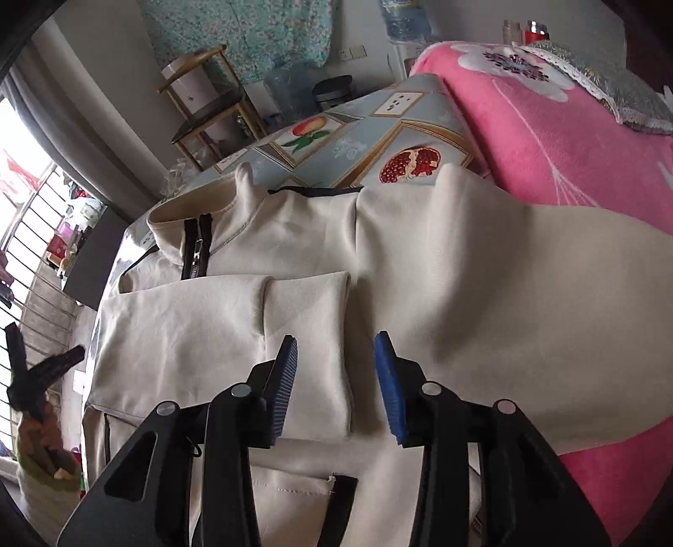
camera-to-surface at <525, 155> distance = 17.4 cm.
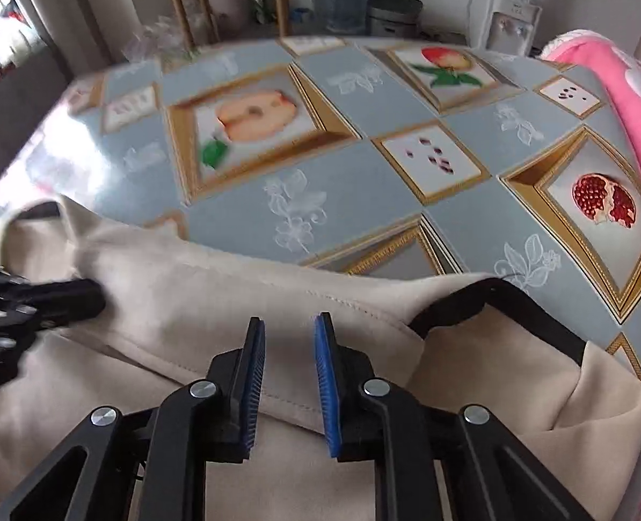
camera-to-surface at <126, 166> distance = 23.1 cm.
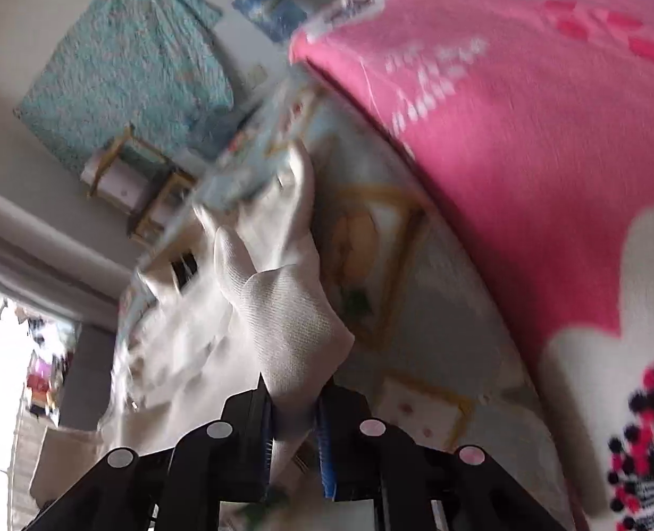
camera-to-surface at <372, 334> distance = 21.3 cm.
